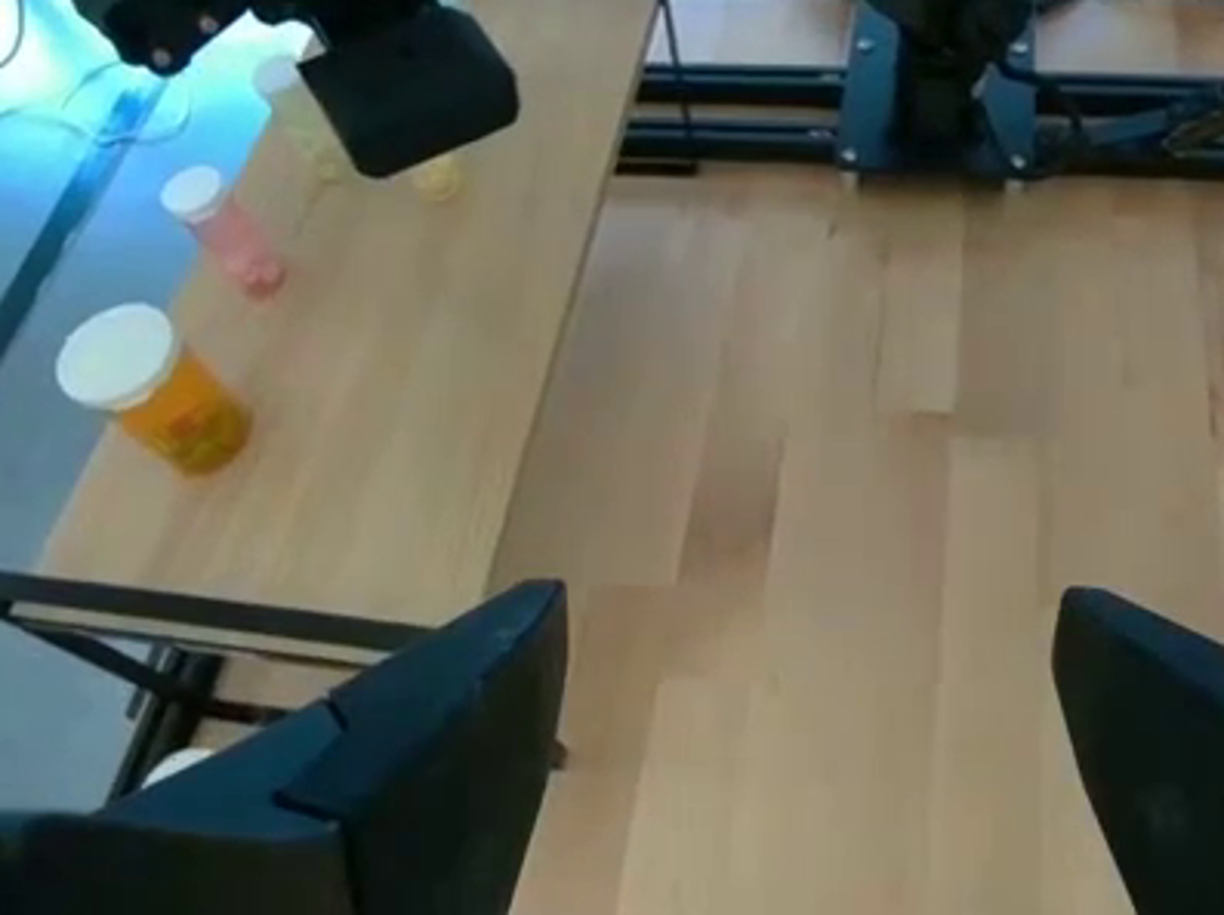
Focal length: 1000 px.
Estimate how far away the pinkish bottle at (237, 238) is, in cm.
42.9
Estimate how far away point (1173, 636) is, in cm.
8.8
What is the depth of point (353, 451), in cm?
43.0
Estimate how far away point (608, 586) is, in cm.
54.5
